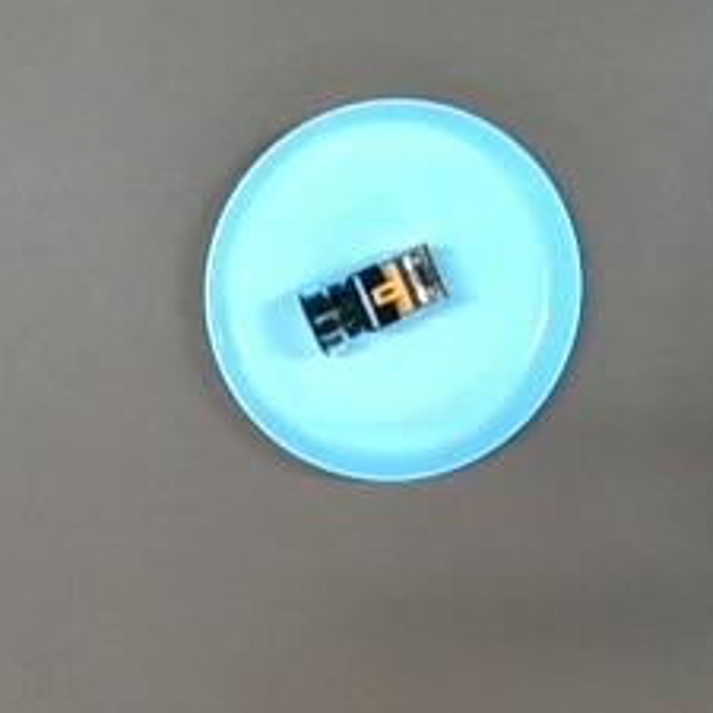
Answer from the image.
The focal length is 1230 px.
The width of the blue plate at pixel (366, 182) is 186 mm.
